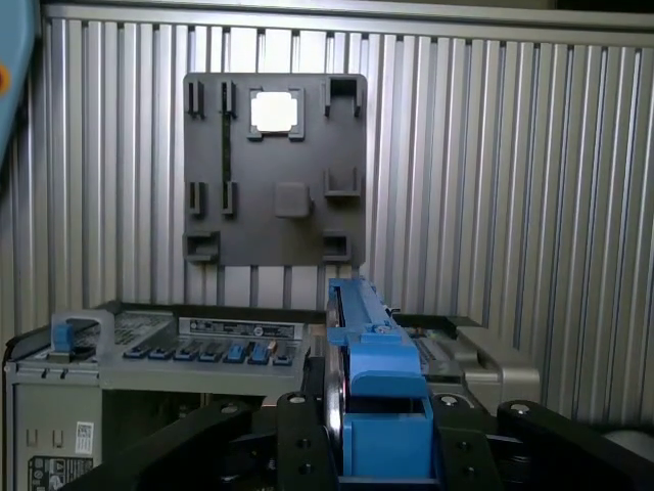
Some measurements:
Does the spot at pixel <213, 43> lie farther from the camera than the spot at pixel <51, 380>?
yep
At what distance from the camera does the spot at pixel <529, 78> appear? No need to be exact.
It's roughly 475mm from the lens.
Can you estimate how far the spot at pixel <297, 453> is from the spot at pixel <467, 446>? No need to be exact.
About 39mm.
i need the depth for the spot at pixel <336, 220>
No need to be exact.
About 468mm from the camera.
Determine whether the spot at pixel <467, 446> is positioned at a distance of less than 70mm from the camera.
nope
